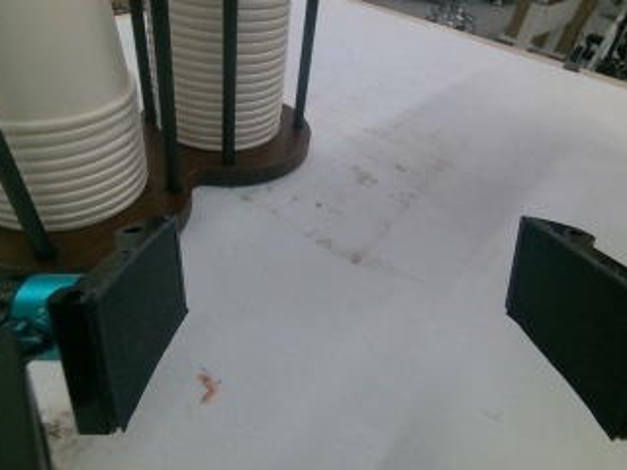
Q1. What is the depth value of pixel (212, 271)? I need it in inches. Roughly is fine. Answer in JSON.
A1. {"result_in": 7}

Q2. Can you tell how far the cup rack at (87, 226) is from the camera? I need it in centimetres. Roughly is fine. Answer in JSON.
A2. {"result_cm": 18}

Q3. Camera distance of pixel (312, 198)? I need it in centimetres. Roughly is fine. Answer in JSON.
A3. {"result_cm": 24}

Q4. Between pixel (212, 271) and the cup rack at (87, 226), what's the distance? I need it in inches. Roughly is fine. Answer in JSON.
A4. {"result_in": 2}

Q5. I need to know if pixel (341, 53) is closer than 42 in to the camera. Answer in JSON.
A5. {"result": true}

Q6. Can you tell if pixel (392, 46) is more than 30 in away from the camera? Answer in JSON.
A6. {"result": false}

